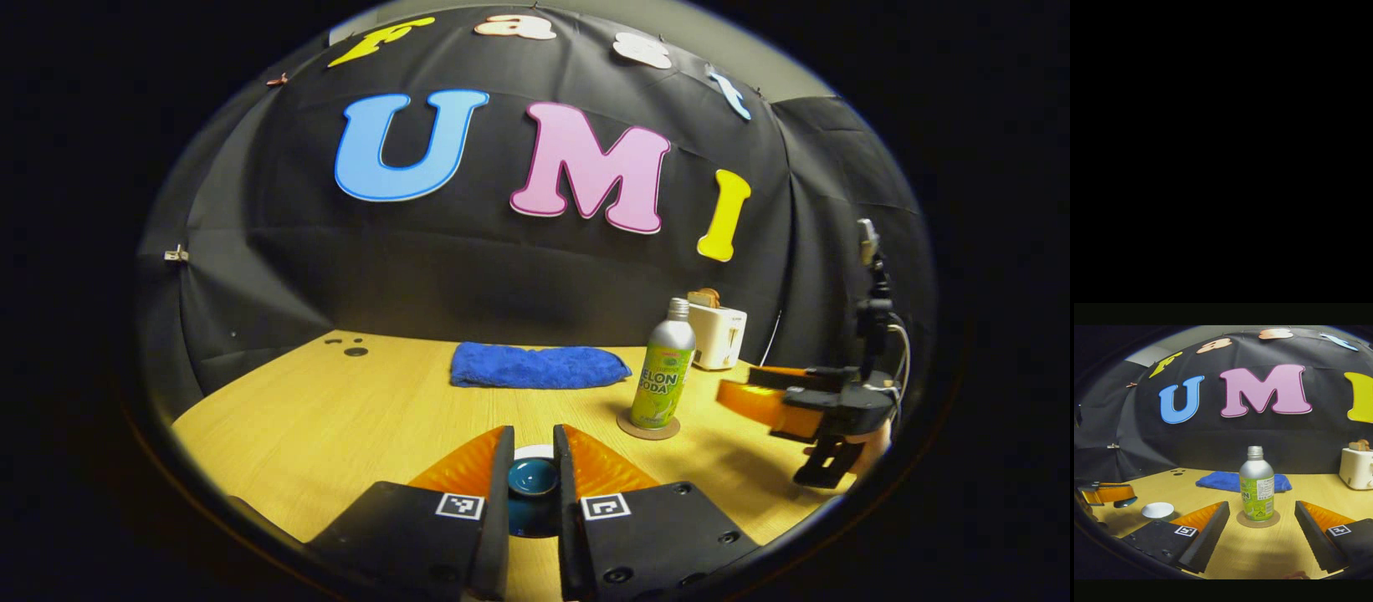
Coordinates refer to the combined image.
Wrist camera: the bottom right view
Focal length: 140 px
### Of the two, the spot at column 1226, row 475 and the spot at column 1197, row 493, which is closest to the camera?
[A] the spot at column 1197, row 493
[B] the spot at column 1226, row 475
A

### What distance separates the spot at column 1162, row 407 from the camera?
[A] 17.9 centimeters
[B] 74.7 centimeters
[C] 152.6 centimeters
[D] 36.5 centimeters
B

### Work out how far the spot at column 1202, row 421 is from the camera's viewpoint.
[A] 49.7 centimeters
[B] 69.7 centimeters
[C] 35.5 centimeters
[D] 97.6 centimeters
B

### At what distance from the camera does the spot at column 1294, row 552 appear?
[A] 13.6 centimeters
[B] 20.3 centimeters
A

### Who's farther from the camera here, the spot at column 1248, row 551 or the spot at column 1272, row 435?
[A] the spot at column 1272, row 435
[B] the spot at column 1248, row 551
A

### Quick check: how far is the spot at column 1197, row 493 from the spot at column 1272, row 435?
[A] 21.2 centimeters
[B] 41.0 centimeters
B

